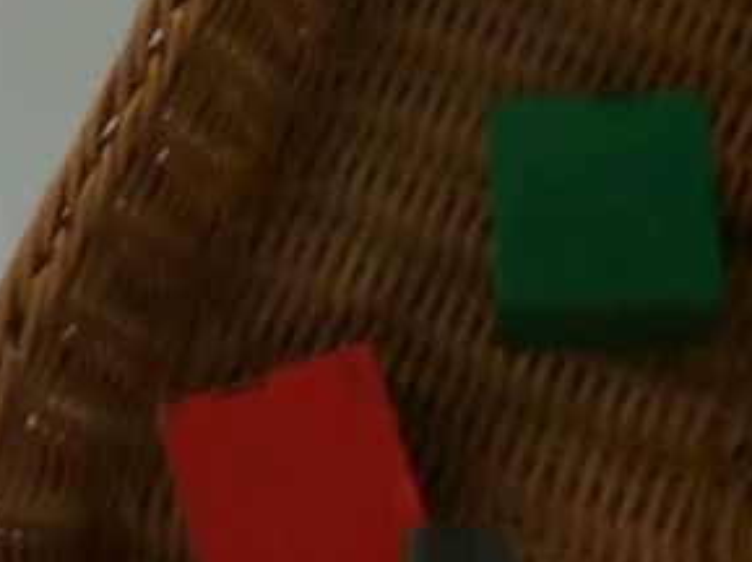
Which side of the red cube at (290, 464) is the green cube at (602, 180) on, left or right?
Right.
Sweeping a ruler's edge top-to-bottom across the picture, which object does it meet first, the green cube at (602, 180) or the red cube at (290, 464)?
The green cube.
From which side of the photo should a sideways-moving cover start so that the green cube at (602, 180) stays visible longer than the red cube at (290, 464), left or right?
Left.
